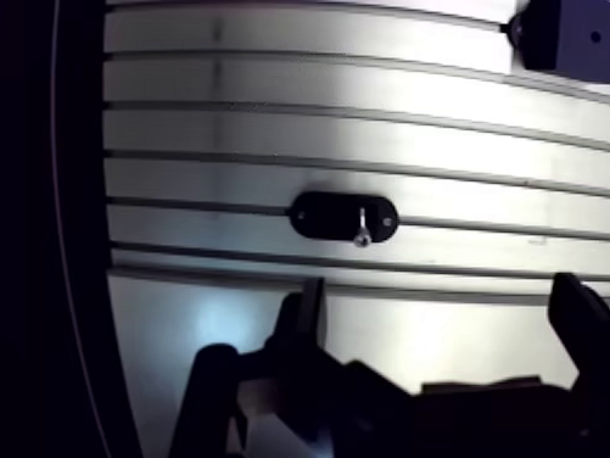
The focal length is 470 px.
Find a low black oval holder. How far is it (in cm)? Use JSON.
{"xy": [326, 216], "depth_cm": 44.4}
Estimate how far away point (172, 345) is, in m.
0.484
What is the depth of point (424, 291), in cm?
48.8
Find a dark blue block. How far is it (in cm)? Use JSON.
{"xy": [552, 44], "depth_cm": 35.1}
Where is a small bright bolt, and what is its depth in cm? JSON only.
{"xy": [362, 228], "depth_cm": 41.5}
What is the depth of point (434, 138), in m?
0.434
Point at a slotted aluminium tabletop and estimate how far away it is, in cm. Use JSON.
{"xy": [197, 133], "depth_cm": 42.5}
